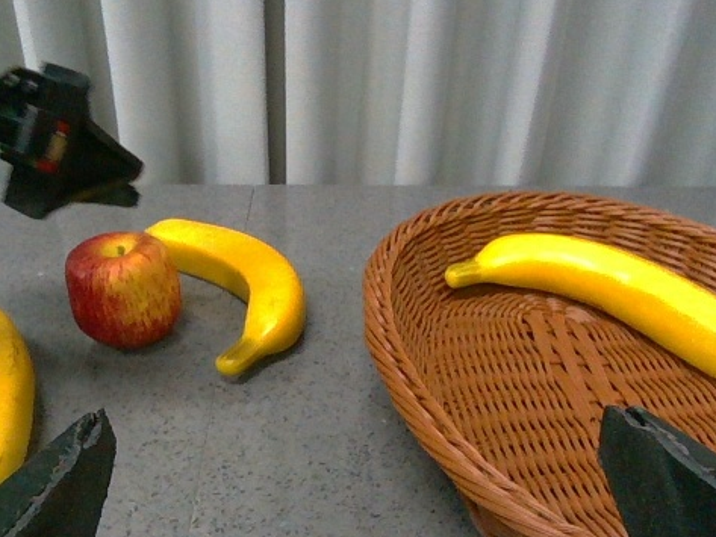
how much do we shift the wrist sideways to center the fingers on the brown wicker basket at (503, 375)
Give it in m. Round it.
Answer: 0.11 m to the right.
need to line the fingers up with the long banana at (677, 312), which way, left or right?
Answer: Right.
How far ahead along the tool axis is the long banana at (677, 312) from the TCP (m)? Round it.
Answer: Around 0.22 m.
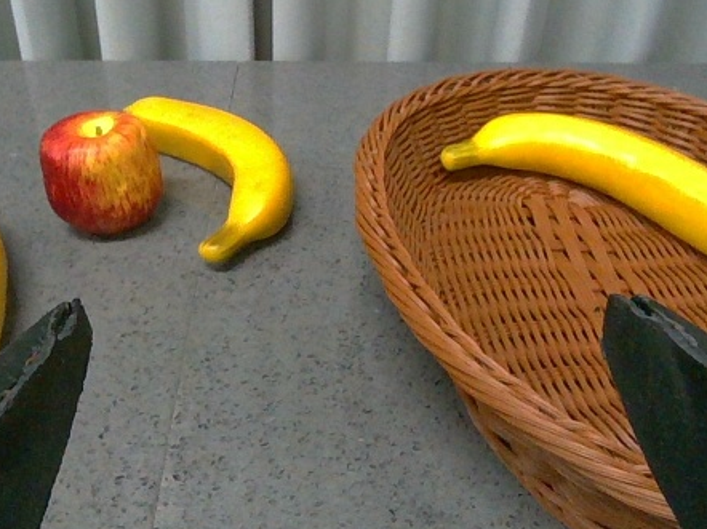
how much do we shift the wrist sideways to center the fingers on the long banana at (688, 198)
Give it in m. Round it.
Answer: 0.22 m to the right.
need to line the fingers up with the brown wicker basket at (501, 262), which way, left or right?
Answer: Right.
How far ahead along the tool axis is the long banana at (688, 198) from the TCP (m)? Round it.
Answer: Around 0.21 m.
